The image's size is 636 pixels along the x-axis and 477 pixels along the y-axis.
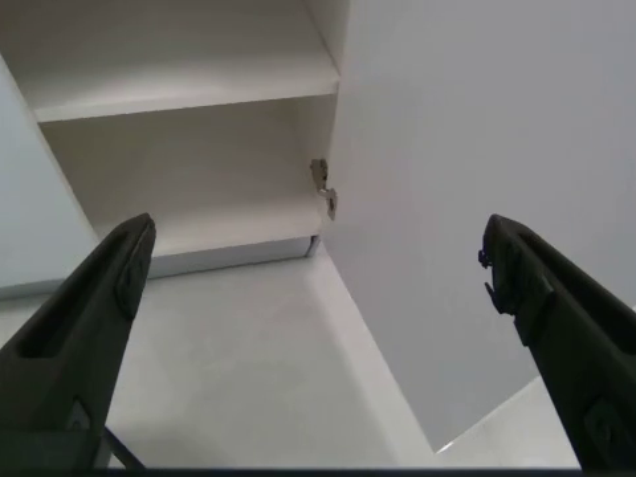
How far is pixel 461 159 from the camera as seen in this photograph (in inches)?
14.16

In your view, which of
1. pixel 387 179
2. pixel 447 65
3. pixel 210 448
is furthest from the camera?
pixel 210 448

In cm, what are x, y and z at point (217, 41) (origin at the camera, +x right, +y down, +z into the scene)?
(-13.3, -26.0, 56.0)

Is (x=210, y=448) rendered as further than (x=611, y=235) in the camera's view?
Yes

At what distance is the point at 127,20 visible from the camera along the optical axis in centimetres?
57.8

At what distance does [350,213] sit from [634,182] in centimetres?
38.3

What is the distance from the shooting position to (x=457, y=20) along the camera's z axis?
0.322m

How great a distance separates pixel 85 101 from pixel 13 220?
0.682ft

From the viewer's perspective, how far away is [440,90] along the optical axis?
14.21 inches

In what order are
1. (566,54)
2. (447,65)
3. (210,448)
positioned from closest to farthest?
(566,54) → (447,65) → (210,448)

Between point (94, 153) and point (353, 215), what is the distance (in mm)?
512

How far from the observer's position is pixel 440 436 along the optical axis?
20.43 inches

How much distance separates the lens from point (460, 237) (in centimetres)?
38.8

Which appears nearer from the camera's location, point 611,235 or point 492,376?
point 611,235

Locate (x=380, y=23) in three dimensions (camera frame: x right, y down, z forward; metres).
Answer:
(0.058, -0.205, 0.413)

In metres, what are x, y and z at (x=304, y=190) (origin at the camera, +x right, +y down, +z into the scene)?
(-0.028, -0.085, 0.764)

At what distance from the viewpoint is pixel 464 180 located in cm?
36.5

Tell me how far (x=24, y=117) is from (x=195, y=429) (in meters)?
0.486

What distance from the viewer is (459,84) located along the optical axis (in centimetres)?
34.0

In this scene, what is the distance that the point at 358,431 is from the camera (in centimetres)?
66.7

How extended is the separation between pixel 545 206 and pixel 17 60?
23.42 inches

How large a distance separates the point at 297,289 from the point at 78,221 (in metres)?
0.381

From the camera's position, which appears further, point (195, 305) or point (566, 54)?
point (195, 305)
